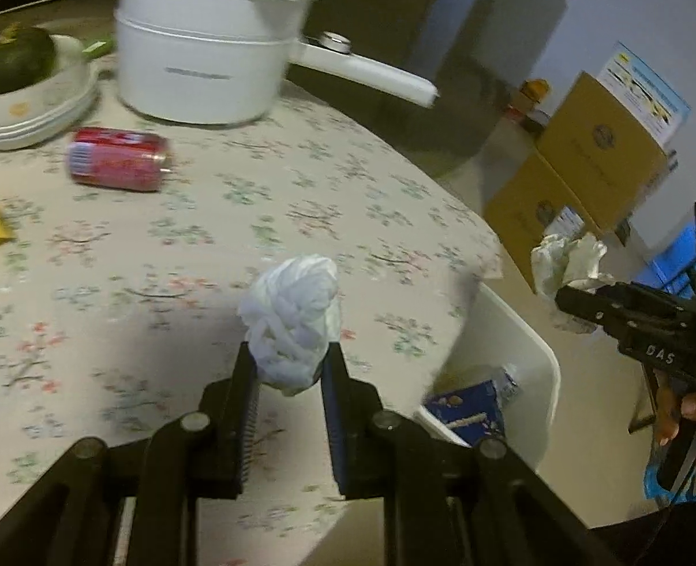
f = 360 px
Operator: From this vantage point, how far off is the surface at (x=28, y=261)?
Robot: 187 millimetres
Operator: How much further away from here is the surface at (x=510, y=339) than the surface at (x=26, y=272)?
Robot: 291 millimetres
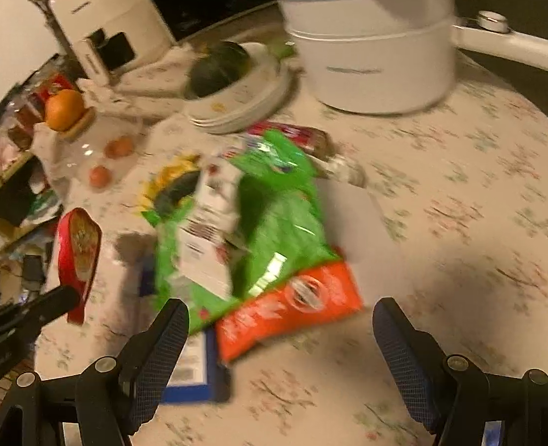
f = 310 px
Operator: From this vantage point, how far off is the surface at (x=183, y=76)?
Robot: 541 millimetres
Operator: How much further away from here is the surface at (x=382, y=21) than the surface at (x=141, y=395)?
Robot: 166 millimetres
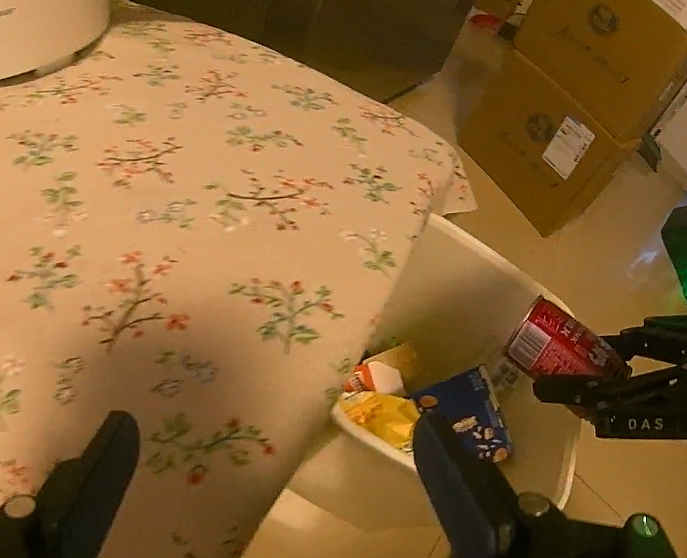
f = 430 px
Operator: From this vantage point, how far off is the surface at (x=1, y=170)?
Robot: 206 millimetres
Operator: How much further away from here is the surface at (x=463, y=349) than the surface at (x=222, y=380)?
Robot: 278 millimetres
